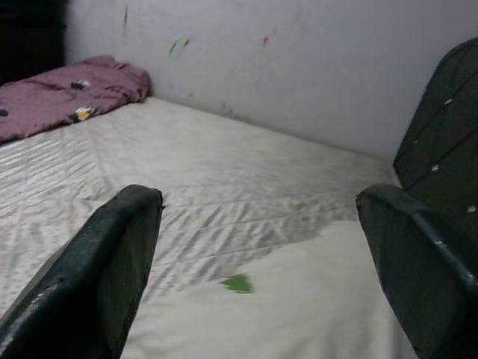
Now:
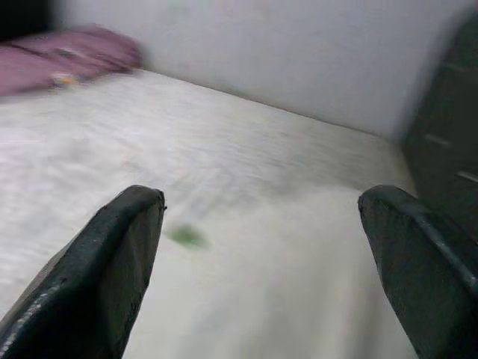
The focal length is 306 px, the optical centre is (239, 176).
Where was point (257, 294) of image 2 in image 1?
[301, 332]
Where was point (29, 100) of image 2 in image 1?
[55, 137]
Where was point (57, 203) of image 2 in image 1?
hidden
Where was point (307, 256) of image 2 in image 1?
[336, 295]
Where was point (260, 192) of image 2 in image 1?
[276, 222]
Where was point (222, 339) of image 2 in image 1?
out of view
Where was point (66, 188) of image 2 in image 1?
hidden
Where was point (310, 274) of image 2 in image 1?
[341, 312]
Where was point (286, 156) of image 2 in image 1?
[296, 184]
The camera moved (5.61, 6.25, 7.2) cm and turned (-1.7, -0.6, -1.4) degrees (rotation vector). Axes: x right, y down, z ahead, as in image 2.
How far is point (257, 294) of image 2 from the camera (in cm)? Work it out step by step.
Same point in image 1: (301, 332)
Lens distortion: small
Without the rotation = (301, 332) rotated by (1.7, 0.6, 1.4) degrees = (300, 323)
Disparity in x = 300 − 257 = 43 px
Pixels from centre = 300 − 239 = 61 px
Depth = (focal length × move right − pixels from centre × move ahead) ÷ disparity = (306 × 5.61 − 61 × 7.2) ÷ 43 = (1716.66 − 439.2) ÷ 43 = 1277.46 ÷ 43 = 29.7 cm
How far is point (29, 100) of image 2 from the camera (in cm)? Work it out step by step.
Same point in image 1: (55, 137)
Lens distortion: small
Without the rotation = (55, 137) rotated by (1.7, 0.6, 1.4) degrees = (60, 124)
Disparity in x = 60 − 29 = 31 px
Pixels from centre = 60 − 239 = -179 px
Depth = (focal length × move right − pixels from centre × move ahead) ÷ disparity = (306 × 5.61 − (-179) × 7.2) ÷ 31 = (1716.66 − (-1288.8)) ÷ 31 = 3005.46 ÷ 31 = 97.0 cm
